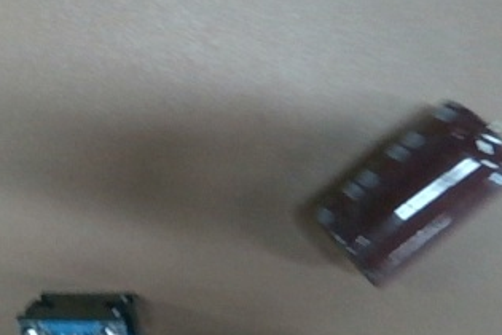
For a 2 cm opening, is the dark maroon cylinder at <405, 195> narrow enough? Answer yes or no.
No.

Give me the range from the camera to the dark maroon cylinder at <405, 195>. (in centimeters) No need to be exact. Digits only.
17

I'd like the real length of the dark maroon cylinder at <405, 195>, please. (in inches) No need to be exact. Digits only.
2

